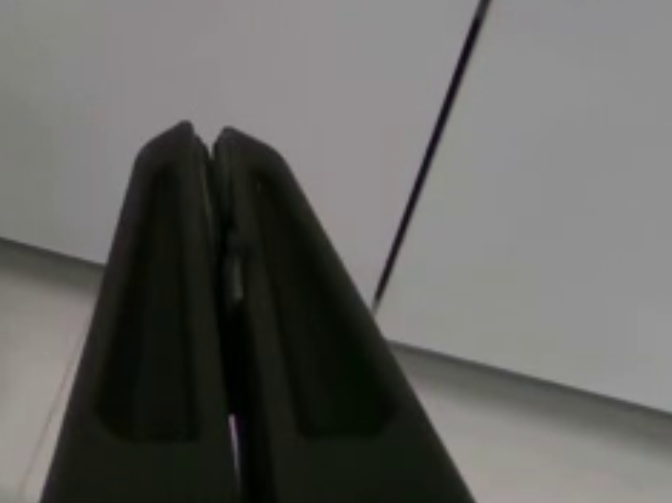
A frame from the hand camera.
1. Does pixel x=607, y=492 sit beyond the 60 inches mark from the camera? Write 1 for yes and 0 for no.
0
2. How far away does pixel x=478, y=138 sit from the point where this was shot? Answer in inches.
Around 16.8 inches.
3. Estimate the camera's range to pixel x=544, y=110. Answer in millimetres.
Depth: 405 millimetres.
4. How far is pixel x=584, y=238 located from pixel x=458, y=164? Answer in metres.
Roughly 0.075 metres.
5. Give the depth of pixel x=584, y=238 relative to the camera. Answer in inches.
Somewhere near 18.7 inches.
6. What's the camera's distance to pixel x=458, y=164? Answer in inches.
About 17.5 inches.
